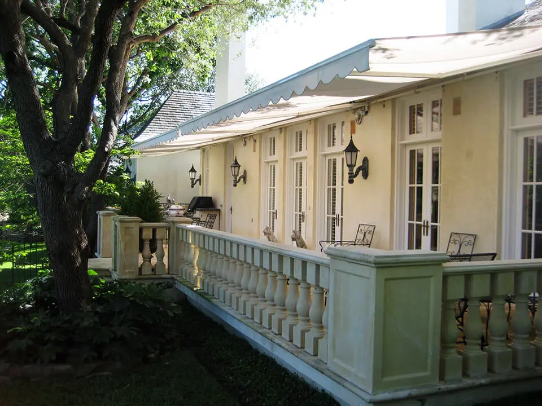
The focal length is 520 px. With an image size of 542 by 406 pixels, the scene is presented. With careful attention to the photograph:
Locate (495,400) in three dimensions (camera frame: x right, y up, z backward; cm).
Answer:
(153, -134, -351)

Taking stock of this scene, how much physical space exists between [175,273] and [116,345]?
2.75m

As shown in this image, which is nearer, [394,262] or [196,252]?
[394,262]

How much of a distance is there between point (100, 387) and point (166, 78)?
26799 millimetres

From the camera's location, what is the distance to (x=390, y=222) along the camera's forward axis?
26.1ft

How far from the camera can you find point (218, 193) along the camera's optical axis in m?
17.0

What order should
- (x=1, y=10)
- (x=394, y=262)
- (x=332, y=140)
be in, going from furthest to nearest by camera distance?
(x=332, y=140) > (x=1, y=10) > (x=394, y=262)

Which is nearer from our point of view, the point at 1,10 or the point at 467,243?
the point at 1,10

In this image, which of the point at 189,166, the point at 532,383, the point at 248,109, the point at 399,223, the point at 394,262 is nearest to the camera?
the point at 394,262

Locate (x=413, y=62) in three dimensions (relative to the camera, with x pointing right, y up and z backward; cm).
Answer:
(138, 136, -500)

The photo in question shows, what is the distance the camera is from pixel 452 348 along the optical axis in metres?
3.46

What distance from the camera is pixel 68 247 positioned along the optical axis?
17.1 ft

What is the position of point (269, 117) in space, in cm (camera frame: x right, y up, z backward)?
(-3, 137, -823)

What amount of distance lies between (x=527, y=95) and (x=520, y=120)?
29cm

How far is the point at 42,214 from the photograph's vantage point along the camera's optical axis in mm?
5172

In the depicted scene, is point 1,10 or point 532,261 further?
point 1,10

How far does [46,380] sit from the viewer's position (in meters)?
4.58

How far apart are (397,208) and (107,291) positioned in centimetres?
442

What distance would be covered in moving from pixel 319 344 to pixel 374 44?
2.32 meters

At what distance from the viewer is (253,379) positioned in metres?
4.32

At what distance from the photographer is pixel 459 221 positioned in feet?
22.1

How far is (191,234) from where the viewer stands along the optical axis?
711cm

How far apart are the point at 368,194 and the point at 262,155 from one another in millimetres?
5193
